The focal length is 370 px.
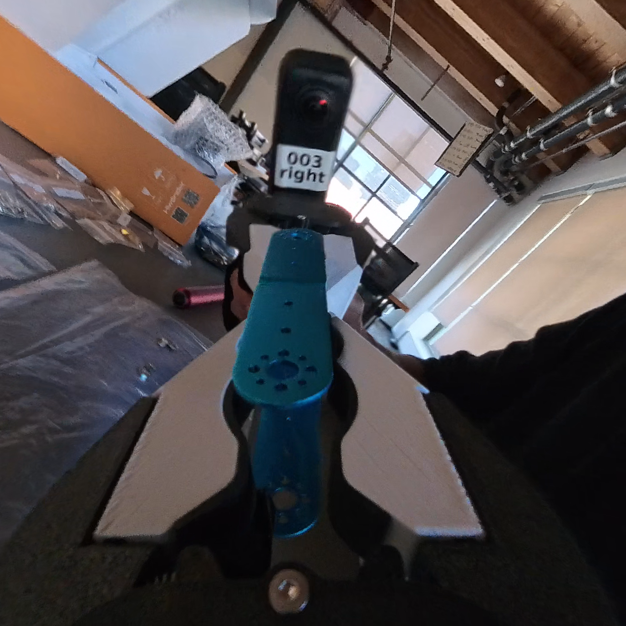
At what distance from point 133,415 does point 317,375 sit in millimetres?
45

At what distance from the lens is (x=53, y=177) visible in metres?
0.372

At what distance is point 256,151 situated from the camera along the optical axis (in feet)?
9.435

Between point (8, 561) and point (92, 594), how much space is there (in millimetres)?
16

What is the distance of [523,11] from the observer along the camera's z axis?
161.42 inches

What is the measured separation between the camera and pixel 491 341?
359.1 cm

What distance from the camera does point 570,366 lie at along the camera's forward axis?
13.38 inches

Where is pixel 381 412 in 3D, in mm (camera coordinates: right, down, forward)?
(16, 25, 87)

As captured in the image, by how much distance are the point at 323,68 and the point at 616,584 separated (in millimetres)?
332

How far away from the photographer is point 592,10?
10.257ft

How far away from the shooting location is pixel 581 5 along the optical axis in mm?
3156

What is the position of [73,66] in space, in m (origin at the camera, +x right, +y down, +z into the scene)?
(-0.359, -0.360, 0.574)

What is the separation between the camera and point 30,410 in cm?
16.2

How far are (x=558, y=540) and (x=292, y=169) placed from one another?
25.3 centimetres

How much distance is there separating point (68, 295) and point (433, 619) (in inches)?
10.91

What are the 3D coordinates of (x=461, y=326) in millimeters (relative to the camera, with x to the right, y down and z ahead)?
(1713, 204, 4364)

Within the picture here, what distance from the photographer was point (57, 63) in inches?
15.12
